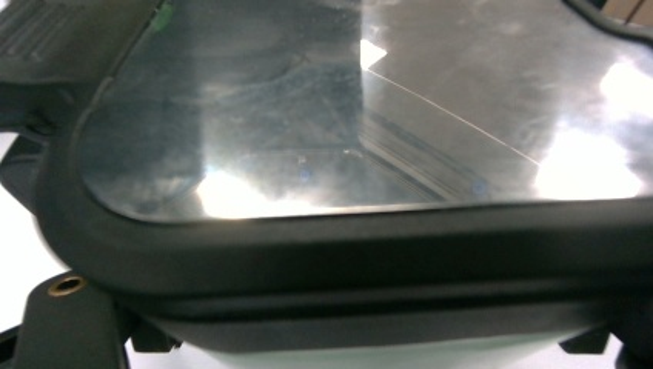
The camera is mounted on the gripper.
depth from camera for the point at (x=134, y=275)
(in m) about 0.06 m
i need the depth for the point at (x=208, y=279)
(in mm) about 63 mm
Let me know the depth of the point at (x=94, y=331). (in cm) about 6 cm
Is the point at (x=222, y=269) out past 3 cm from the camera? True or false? true
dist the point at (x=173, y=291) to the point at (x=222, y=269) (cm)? about 1 cm
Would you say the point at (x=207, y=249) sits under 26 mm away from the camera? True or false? false
